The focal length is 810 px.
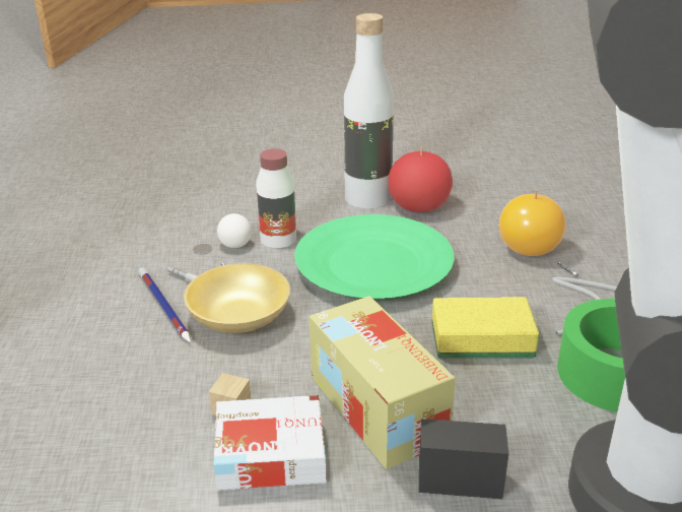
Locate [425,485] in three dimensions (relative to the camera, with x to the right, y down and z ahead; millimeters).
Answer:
(65, 175, 622)

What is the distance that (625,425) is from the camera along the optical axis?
22.36 inches

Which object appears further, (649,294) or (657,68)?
(649,294)

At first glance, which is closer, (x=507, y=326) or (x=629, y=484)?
(x=629, y=484)

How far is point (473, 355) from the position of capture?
2.501 feet

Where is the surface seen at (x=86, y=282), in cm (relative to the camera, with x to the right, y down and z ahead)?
(-28.2, 3.0, 88.1)

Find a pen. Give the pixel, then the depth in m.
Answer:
[164, 304], 0.830 m

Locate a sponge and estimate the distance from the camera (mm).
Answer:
[484, 327], 756 mm

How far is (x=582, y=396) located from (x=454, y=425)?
0.508 ft

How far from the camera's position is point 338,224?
0.955 metres

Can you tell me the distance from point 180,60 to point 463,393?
1035mm

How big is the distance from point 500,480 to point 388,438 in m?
0.089

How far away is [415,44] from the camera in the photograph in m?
1.581

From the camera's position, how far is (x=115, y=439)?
67.7 centimetres

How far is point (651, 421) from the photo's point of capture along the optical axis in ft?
1.715

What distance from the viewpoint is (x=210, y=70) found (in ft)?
4.843

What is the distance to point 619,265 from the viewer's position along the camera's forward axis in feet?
2.948

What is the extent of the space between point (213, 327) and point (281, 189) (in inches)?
7.85

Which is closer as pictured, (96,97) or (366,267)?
(366,267)

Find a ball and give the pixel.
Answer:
[233,231]

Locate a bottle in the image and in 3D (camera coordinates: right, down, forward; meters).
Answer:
[276, 200], at (-0.073, -0.062, 0.906)
